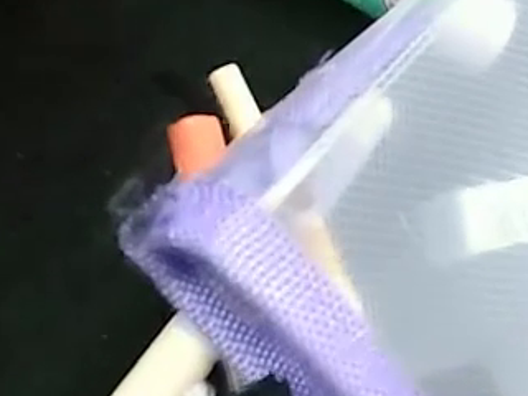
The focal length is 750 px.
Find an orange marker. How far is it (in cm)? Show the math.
Pixel: (193, 136)
Edges: (170, 151), (223, 138)
Span in pixels = √((223 - 170)² + (151 - 138)²) = 55 px
Physical span ≈ 1.1 cm
Distance = focal length × physical span / span in pixels = 750 × 1.1 / 55 = 15.0 cm
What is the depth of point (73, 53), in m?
0.151
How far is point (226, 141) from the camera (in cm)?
16.2
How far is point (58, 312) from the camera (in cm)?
14.3
